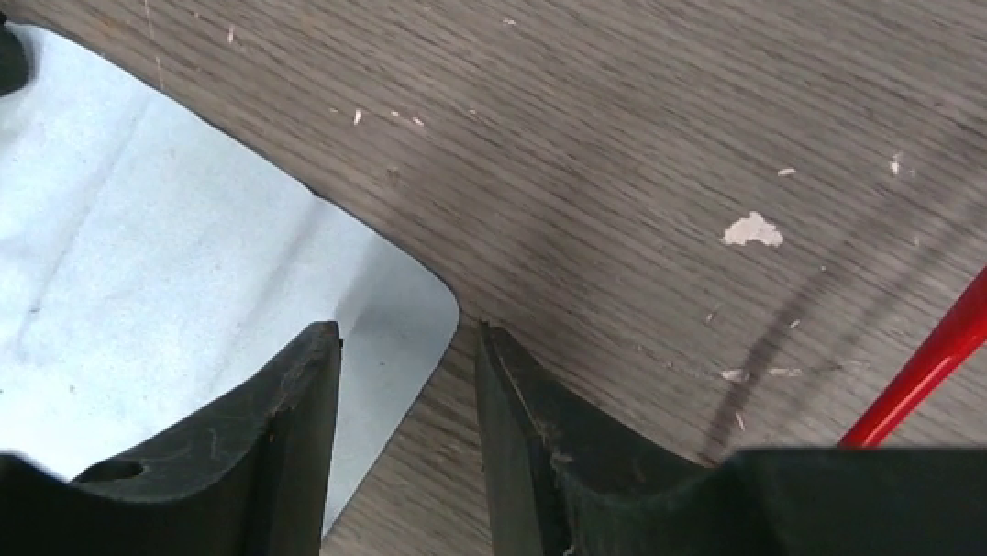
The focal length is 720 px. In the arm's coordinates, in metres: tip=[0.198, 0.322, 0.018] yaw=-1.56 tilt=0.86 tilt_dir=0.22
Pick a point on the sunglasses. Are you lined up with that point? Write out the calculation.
Sunglasses: at (940, 355)
Spot straight below the gripper: (412, 338)
Offset right in the picture ≈ 0.088 m
Offset up in the picture ≈ 0.005 m, after correcting for the viewing angle (in raw pixels, the point is below the landing spot)
Picture right, in the arm's axes = (cos(yaw), sin(yaw)) = (cos(-1.56), sin(-1.56)) = (0.011, -1.000)
Picture up, in the arm's axes = (-sin(yaw), cos(yaw)) = (1.000, 0.011)
Move = offset right × picture right + offset up × picture up = 0.088 × (0.011, -1.000) + 0.005 × (1.000, 0.011) = (0.006, -0.088) m
New position = tip + move = (0.198, 0.322) + (0.006, -0.088) = (0.204, 0.234) m
Length of the move = √(0.006² + (-0.088)²) = 0.088 m
Lined up (within 0.02 m)? 0.088 ≥ 0.02, so no
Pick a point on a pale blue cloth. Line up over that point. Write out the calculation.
Pale blue cloth: at (116, 268)
Spot straight below the gripper: (412, 338)
Offset right in the picture ≈ -0.071 m
Offset up in the picture ≈ 0.014 m
Picture right, in the arm's axes = (cos(yaw), sin(yaw)) = (cos(-1.56), sin(-1.56)) = (0.011, -1.000)
Picture up, in the arm's axes = (-sin(yaw), cos(yaw)) = (1.000, 0.011)
Move = offset right × picture right + offset up × picture up = -0.071 × (0.011, -1.000) + 0.014 × (1.000, 0.011) = (0.013, 0.071) m
New position = tip + move = (0.198, 0.322) + (0.013, 0.071) = (0.211, 0.393) m
Length of the move = √(0.013² + 0.071²) = 0.072 m
Lined up before the move (within 0.02 m)? 0.072 ≥ 0.02, so no
